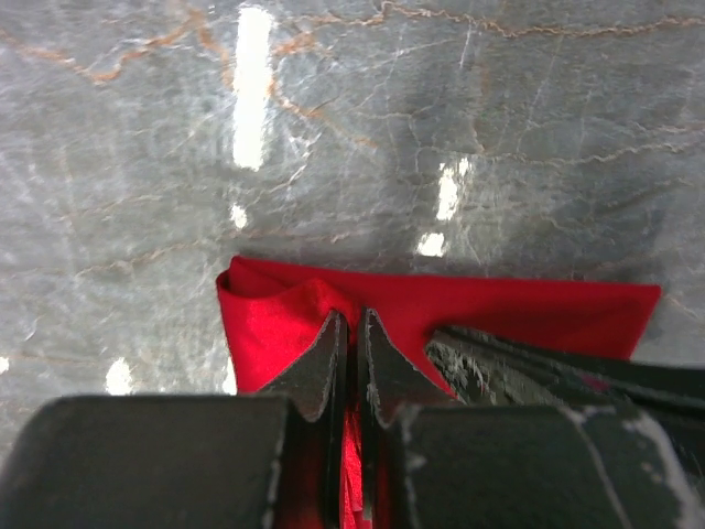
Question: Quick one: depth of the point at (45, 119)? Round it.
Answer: It's roughly 5 inches from the lens.

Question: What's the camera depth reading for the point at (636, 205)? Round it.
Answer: 6 inches.

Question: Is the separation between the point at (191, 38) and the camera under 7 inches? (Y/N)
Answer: Y.

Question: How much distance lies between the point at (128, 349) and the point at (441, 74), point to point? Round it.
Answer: My estimate is 7 inches.

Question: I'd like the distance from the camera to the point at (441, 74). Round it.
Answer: Maybe 5 inches.

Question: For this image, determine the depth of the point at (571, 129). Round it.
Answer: Roughly 5 inches.

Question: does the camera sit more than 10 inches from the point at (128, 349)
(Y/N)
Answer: N.

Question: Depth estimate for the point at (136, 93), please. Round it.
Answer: I'd estimate 5 inches.

